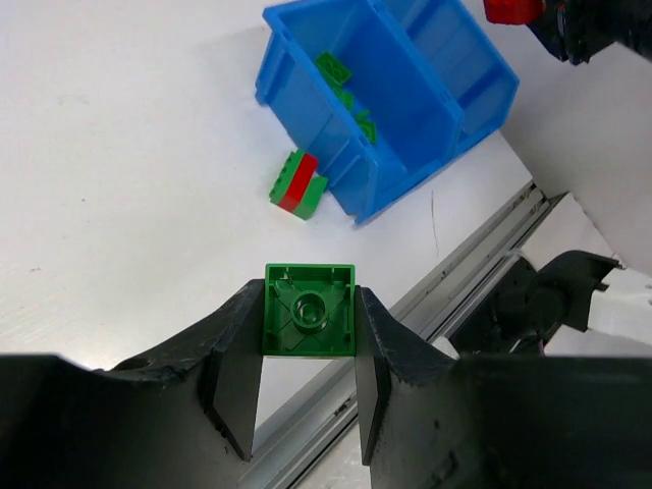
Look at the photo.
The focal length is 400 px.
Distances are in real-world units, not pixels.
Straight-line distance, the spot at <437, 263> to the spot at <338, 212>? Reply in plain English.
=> The segment joining the spot at <437, 263> and the spot at <338, 212> has a length of 15 cm.
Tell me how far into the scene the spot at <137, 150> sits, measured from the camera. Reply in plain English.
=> The scene depth at the spot at <137, 150> is 42 cm.
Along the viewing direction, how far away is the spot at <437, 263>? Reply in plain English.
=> Measured from the camera, the spot at <437, 263> is 54 cm away.
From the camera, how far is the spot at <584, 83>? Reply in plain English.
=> Measured from the camera, the spot at <584, 83> is 59 cm away.
